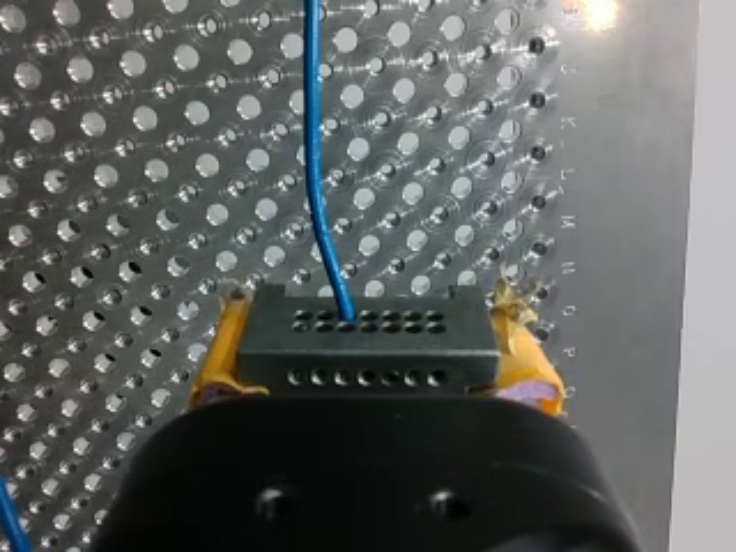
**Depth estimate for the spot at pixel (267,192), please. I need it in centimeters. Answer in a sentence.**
The spot at pixel (267,192) appears at a camera distance of 27.9 cm.

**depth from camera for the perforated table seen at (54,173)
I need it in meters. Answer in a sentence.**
The perforated table seen at (54,173) sits 0.275 m from the camera.

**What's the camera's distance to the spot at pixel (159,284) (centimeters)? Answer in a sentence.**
Looking through the camera, the spot at pixel (159,284) is about 29.1 cm away.

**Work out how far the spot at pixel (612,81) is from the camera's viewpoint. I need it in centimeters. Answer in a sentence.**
In camera coordinates, the spot at pixel (612,81) has a depth of 26.8 cm.

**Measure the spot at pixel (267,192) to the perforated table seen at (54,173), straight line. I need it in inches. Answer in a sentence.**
Measured in 3D, the distance from the spot at pixel (267,192) to the perforated table seen at (54,173) is 3.3 in.

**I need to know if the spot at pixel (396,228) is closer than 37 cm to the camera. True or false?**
True

